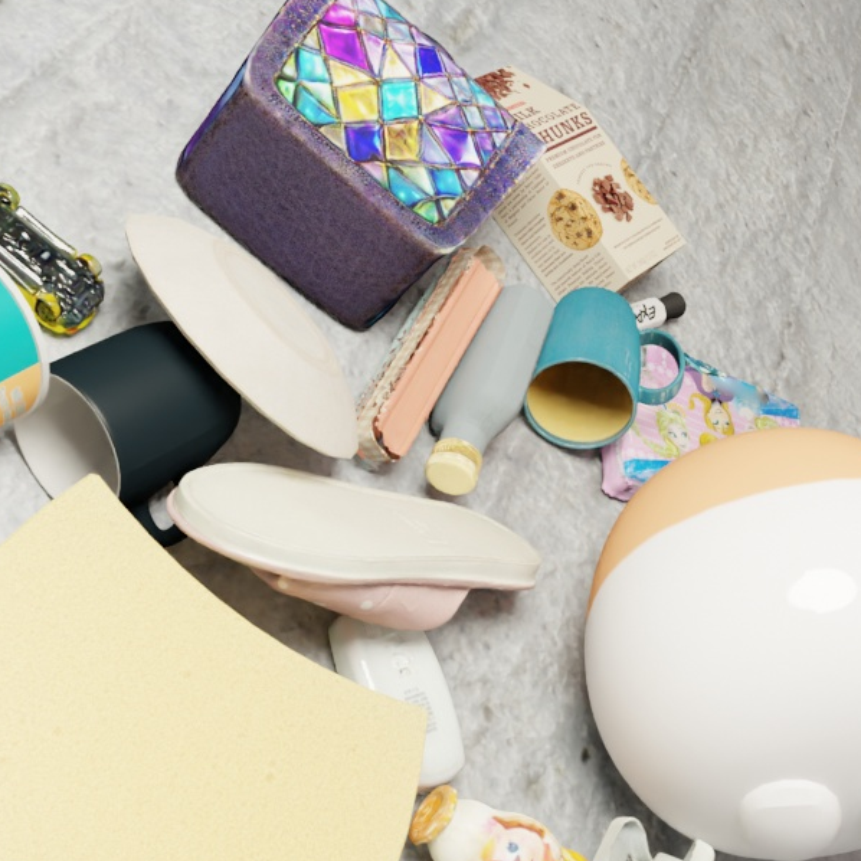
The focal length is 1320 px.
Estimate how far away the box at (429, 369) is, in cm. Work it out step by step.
Edges: (487, 245), (363, 462)
Real size ~ 16.6 cm
Size in pixels = sqrt((487 - 363)**2 + (462 - 245)**2) = 250 px
Distance from the camera = focal length * real size / size in pixels = 1320 * 16.6 / 250 = 87.6 cm
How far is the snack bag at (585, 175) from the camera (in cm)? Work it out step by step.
Edges: (478, 76), (629, 284)
Real size ~ 20.5 cm
Size in pixels = sqrt((629 - 478)**2 + (284 - 76)**2) = 257 px
Distance from the camera = focal length * real size / size in pixels = 1320 * 20.5 / 257 = 105.3 cm
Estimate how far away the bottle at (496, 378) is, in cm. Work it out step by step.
Edges: (543, 292), (432, 488)
Real size ~ 15.2 cm
Size in pixels = sqrt((543 - 432)**2 + (488 - 292)**2) = 225 px
Distance from the camera = focal length * real size / size in pixels = 1320 * 15.2 / 225 = 89.2 cm
